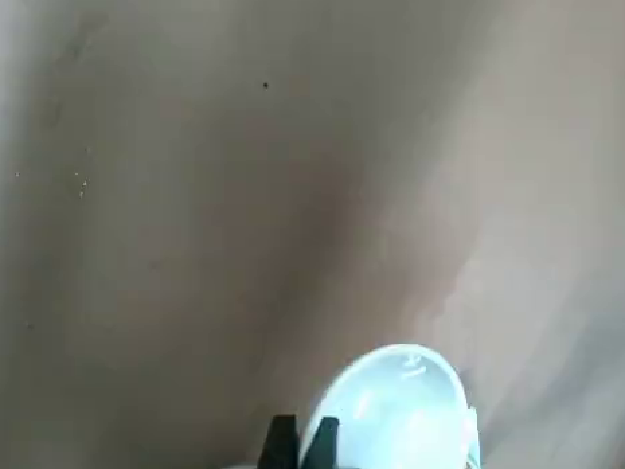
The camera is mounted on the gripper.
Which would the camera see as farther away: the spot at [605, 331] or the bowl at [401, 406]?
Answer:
My answer is the spot at [605, 331].
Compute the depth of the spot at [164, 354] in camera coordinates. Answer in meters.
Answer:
0.402 m or so.
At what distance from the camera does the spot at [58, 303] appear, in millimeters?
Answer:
That's 364 mm.
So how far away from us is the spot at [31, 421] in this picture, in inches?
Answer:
The depth is 15.1 in.
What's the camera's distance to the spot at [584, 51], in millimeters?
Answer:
Roughly 439 mm.
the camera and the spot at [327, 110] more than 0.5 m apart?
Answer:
No
